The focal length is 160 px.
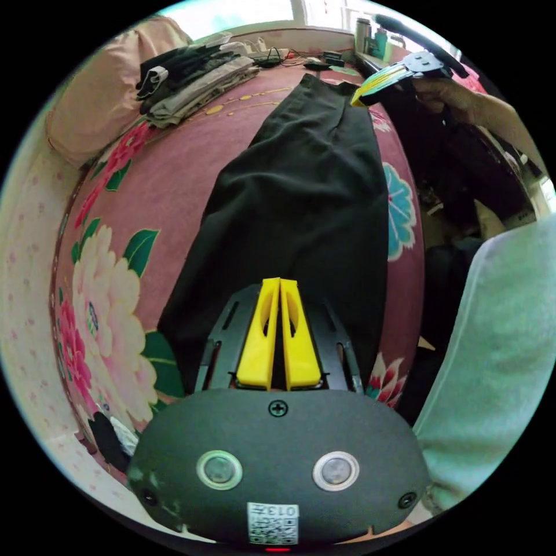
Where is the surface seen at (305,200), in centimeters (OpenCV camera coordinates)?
(3.3, -10.5, 19.3)

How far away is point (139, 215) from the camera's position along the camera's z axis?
25.1cm

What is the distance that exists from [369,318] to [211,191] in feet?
0.961

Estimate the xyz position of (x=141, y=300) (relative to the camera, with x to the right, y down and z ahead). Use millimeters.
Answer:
(-242, 32, 224)

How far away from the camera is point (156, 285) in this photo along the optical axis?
222mm

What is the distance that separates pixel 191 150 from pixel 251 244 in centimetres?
29.3

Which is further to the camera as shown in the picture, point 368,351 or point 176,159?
point 176,159

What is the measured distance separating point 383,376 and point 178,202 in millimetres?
419

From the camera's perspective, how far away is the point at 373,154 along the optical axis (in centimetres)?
19.5

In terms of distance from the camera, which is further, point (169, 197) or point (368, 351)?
point (169, 197)

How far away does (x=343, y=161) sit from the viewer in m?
0.200

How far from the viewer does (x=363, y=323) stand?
0.564 ft

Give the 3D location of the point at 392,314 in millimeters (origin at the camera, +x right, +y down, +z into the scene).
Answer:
(149, 41, 183)

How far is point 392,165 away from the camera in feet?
0.677

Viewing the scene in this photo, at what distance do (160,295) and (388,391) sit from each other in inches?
14.72

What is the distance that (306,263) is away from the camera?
18.7cm

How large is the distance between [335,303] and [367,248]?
79 mm

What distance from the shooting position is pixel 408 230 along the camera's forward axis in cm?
19.3

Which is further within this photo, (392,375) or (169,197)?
(169,197)

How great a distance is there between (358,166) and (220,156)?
9.47 inches

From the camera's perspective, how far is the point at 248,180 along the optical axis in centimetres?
19.6
